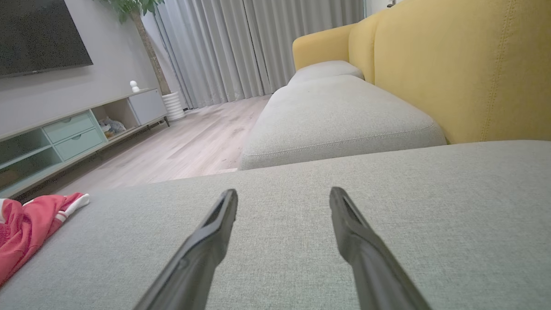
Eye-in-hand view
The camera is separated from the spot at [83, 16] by 8.2 ft.
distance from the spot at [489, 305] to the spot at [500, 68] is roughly 1.6 ft
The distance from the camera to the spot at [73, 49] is 7.4 ft.
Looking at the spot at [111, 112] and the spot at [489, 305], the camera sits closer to the spot at [489, 305].
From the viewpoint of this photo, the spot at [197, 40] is 11.9 ft away.
